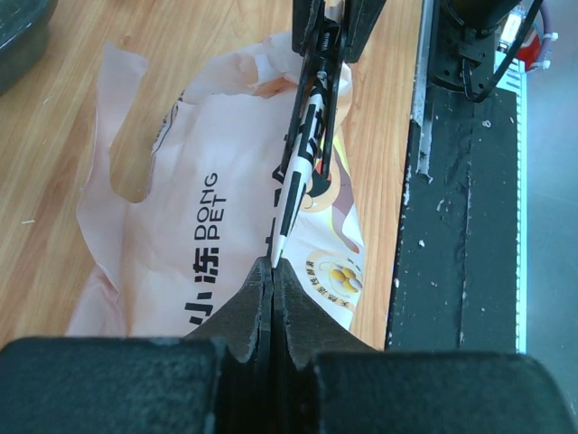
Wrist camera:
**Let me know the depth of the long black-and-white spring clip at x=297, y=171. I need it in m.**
About 0.144 meters from the camera.

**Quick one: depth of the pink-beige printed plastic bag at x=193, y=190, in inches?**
Roughly 7.0 inches from the viewpoint.

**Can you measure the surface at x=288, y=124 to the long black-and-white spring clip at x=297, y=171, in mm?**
Somewhere around 43 millimeters.

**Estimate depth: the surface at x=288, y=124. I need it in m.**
About 0.179 meters.

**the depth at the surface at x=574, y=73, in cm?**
Roughly 45.6 centimeters from the viewpoint.

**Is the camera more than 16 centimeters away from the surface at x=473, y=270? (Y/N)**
Y.

